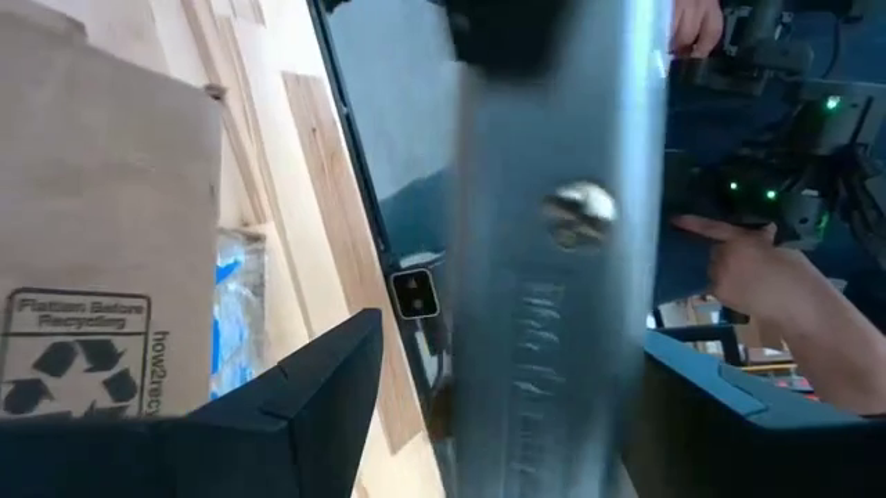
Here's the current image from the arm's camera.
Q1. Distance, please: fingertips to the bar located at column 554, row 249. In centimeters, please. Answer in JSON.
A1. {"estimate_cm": 5.1}

